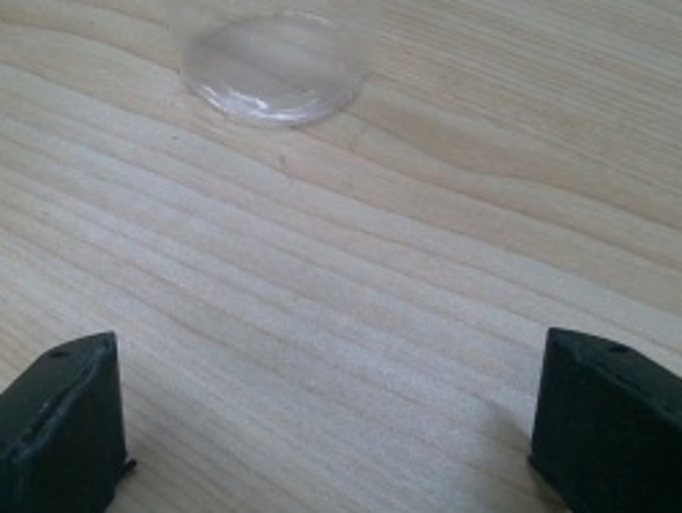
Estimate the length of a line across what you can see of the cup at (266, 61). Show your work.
Real size ≈ 4.7 cm
Edges: (181, 61), (364, 61)
Size in pixels = 364 - 181 = 183 px
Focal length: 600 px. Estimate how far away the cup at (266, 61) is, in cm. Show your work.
Distance from the camera = focal length * real size / size in pixels = 600 * 4.7 / 183 = 15.4 cm
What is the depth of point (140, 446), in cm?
10.4
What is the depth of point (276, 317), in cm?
11.7
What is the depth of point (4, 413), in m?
0.06
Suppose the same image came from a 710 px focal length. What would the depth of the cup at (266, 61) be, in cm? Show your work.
Distance from the camera = focal length * real size / size in pixels = 710 * 4.7 / 183 = 18.2 cm
